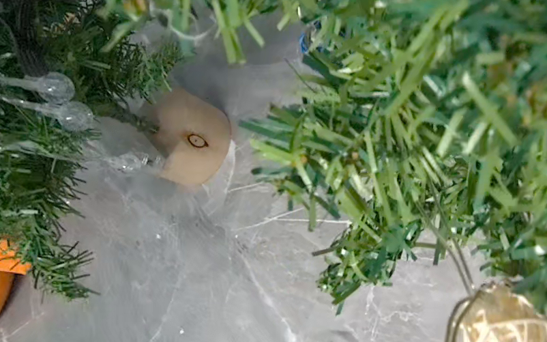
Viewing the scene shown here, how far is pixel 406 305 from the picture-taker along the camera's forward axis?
328 mm

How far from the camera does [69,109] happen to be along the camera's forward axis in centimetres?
32.9

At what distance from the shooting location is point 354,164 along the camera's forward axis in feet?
0.431

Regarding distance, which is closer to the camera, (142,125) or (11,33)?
(11,33)

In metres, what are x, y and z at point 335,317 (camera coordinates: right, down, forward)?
(0.049, 0.109, 0.369)

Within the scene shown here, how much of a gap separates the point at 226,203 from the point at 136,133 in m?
0.094

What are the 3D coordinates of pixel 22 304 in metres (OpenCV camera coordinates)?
(-0.274, 0.150, 0.677)

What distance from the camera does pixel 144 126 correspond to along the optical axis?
0.503 metres

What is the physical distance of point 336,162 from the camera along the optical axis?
0.131 meters

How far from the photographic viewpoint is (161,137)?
49.5 centimetres

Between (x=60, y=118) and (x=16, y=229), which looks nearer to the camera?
(x=60, y=118)

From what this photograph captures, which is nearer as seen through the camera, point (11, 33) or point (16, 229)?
point (11, 33)

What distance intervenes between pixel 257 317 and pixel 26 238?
167mm

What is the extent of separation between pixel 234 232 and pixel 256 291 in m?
0.065

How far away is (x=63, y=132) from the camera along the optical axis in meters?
0.344

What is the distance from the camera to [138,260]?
1.833 feet

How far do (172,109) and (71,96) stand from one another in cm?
17.4
